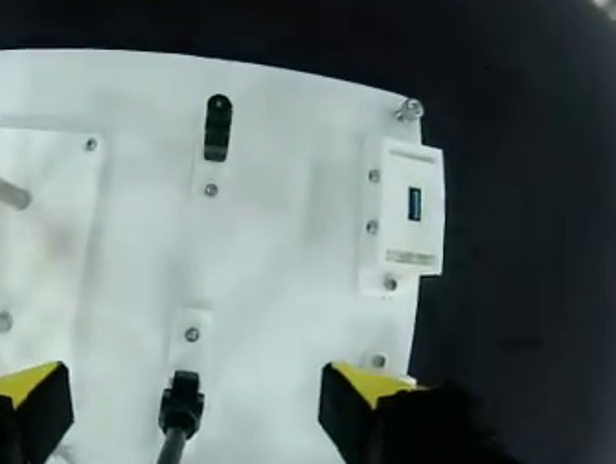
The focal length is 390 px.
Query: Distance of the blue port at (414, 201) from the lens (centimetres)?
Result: 14.5
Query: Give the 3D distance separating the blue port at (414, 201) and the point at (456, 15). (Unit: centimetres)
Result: 15.1
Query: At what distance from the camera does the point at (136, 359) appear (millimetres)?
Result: 131
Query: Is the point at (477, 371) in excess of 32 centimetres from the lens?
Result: no
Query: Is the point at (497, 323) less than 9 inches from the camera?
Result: yes
